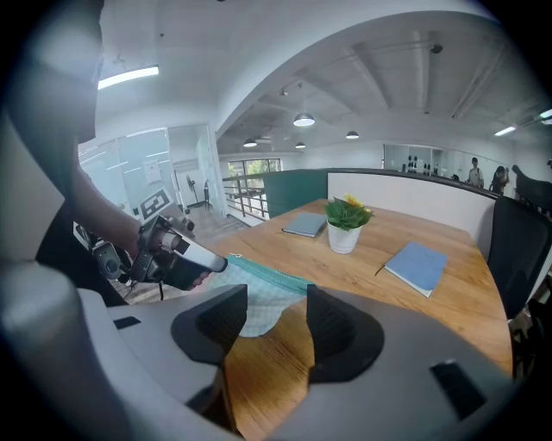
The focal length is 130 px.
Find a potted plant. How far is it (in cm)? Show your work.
Location: (348, 214)
Edges: (326, 213), (359, 232)
Span in the image = sqrt((359 - 326)^2 + (232 - 213)^2) = 38 px
True span: about 10.9 cm
Depth = focal length * true span / span in the image = 130 * 10.9 / 38 = 37.3 cm
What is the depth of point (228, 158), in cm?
438.5
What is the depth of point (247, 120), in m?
3.890
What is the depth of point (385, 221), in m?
0.519
